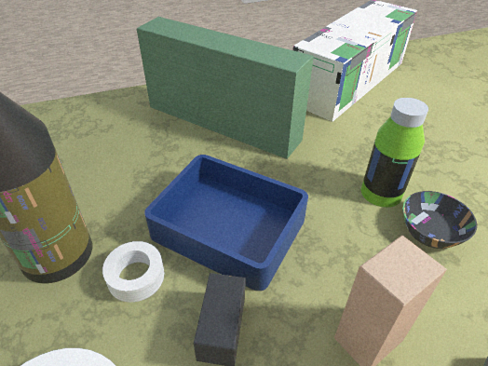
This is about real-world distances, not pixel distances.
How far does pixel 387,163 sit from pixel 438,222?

86 mm

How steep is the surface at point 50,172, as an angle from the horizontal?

90 deg

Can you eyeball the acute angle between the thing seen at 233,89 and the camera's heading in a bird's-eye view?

59 deg

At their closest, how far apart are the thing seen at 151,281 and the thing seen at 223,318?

47 mm

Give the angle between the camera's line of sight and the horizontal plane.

44 deg

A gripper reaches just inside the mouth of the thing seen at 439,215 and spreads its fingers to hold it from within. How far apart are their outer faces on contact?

65 mm

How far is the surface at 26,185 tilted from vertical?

0 deg

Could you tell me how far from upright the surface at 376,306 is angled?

0 deg

